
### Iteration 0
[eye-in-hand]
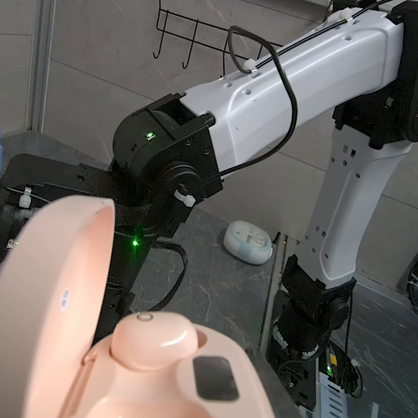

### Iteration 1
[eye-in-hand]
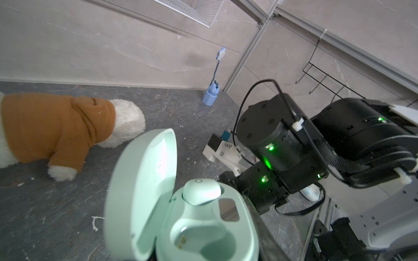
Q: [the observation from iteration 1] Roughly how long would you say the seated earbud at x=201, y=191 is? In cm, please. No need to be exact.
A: 2 centimeters
